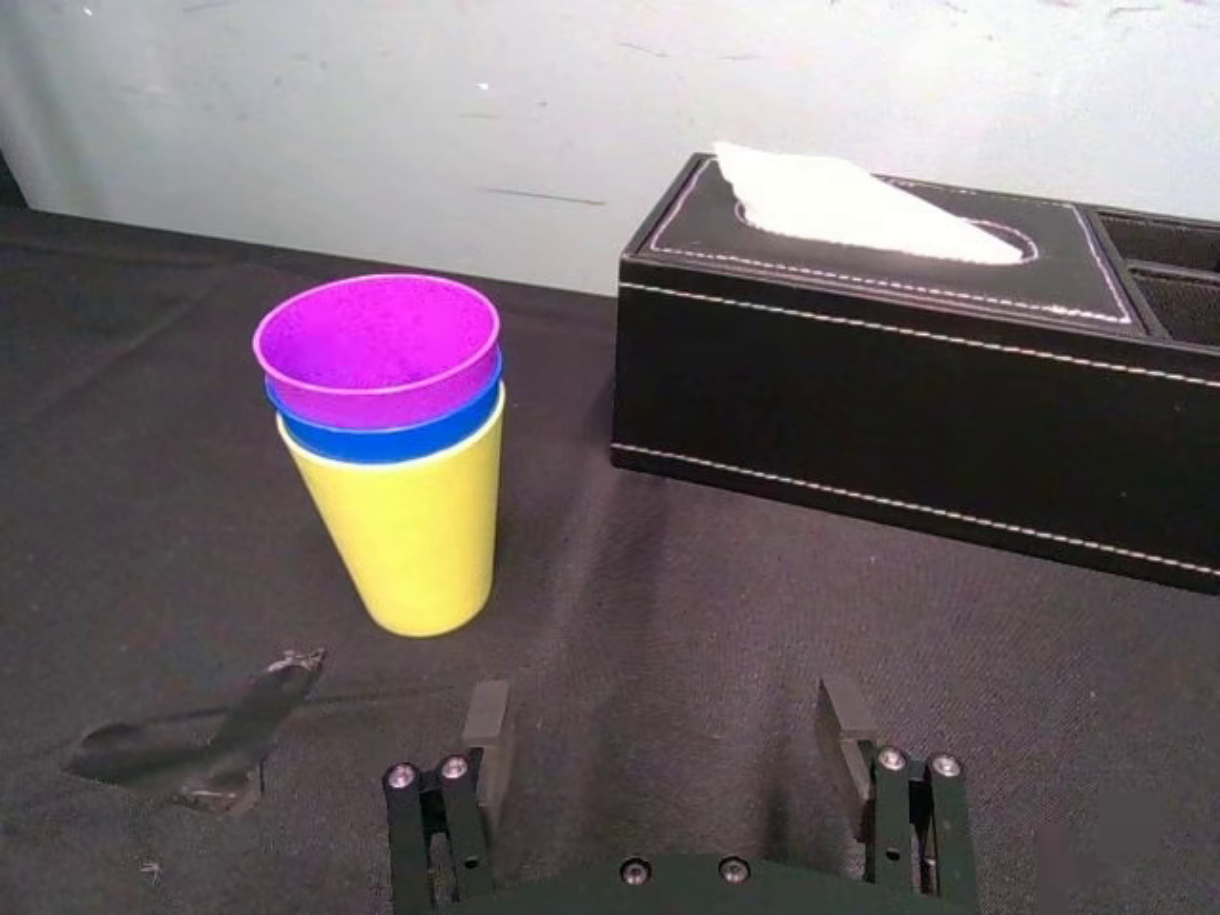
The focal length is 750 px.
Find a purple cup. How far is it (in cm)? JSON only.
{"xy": [384, 351], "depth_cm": 23.1}
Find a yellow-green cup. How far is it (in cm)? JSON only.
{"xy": [412, 523], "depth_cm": 21.0}
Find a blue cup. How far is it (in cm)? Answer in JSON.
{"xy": [357, 447], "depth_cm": 18.8}
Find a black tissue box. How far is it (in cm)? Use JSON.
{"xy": [1026, 408], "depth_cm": 25.1}
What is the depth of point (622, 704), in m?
0.234
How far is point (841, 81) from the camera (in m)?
0.561
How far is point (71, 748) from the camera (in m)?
0.216
